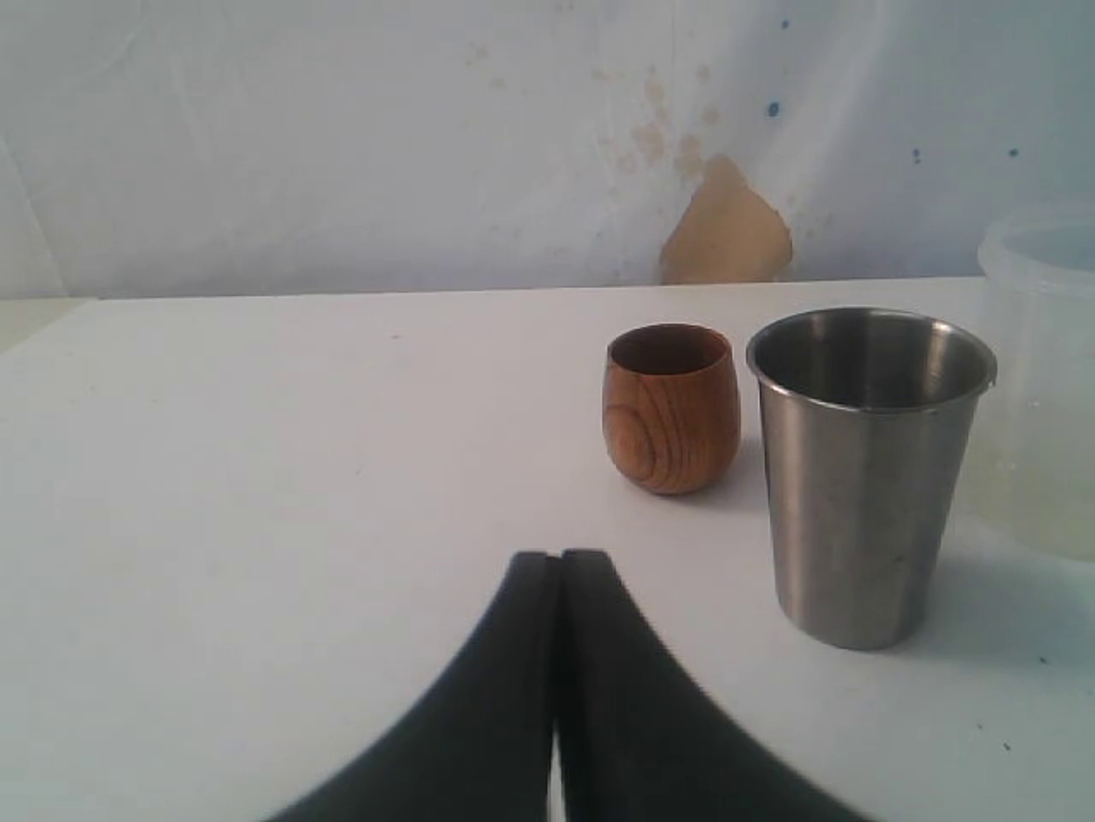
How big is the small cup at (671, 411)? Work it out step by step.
Actual size ≈ 8.7 cm
Endpoints: (671, 324), (671, 494)
Size in the image = 494 - 324 = 170 px
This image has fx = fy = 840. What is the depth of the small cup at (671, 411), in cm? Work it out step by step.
Distance from the camera = focal length × actual size / size in the image = 840 × 8.7 / 170 = 43.0 cm
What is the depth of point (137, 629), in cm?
38.9
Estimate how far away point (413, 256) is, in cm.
77.4
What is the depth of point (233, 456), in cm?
51.9
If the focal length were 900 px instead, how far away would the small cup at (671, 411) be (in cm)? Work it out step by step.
Distance from the camera = focal length × actual size / size in the image = 900 × 8.7 / 170 = 46.1 cm
